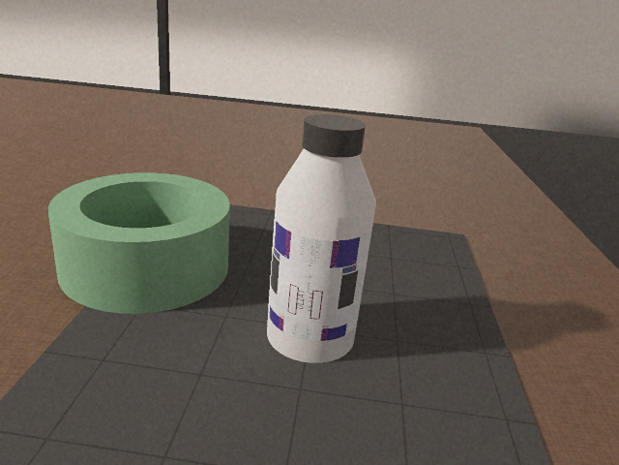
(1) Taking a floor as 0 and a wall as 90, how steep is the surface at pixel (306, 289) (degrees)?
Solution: 90°.
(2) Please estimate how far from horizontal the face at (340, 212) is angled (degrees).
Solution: 65°.
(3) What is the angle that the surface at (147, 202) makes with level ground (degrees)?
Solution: 90°.
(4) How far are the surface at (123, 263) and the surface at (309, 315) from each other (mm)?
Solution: 111 millimetres.
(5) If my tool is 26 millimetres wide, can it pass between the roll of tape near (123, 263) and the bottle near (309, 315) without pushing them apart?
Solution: Yes.
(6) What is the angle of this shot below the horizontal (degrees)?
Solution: 26°.
